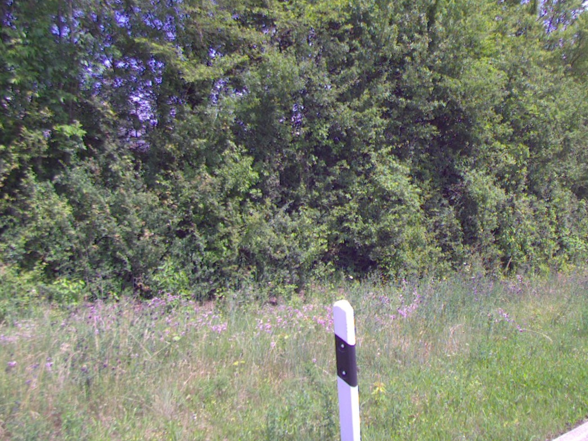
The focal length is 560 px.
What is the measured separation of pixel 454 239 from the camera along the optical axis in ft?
53.8

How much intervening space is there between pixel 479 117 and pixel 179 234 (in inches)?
383

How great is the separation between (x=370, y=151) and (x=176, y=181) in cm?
466

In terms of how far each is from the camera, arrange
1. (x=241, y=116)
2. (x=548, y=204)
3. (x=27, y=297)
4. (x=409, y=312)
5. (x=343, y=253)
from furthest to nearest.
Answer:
(x=548, y=204)
(x=343, y=253)
(x=241, y=116)
(x=27, y=297)
(x=409, y=312)

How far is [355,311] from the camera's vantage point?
7248 millimetres

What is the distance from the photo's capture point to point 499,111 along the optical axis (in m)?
18.3

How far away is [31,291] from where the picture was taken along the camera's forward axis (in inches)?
370

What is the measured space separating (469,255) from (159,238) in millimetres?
8793

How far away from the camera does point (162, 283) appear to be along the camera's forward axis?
10231mm

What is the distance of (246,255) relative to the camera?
480 inches

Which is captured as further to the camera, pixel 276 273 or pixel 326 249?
pixel 326 249

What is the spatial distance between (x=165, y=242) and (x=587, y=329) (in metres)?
7.62

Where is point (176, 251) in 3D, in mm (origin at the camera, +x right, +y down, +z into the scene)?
(-2270, 582, 11038)

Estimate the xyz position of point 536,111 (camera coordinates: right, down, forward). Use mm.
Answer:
(7743, -3359, 17455)

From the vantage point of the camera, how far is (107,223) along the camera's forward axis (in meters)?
10.4

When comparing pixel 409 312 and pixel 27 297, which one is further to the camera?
pixel 27 297

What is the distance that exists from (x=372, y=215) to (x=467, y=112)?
4.70 metres

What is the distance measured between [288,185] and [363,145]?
2.10 metres

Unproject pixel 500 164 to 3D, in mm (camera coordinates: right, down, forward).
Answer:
(6148, -1614, 16265)

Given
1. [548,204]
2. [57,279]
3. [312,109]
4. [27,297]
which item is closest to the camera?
[27,297]

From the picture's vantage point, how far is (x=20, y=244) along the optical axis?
9.81 meters

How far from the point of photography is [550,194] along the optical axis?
64.6ft

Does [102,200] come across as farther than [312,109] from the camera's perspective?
No
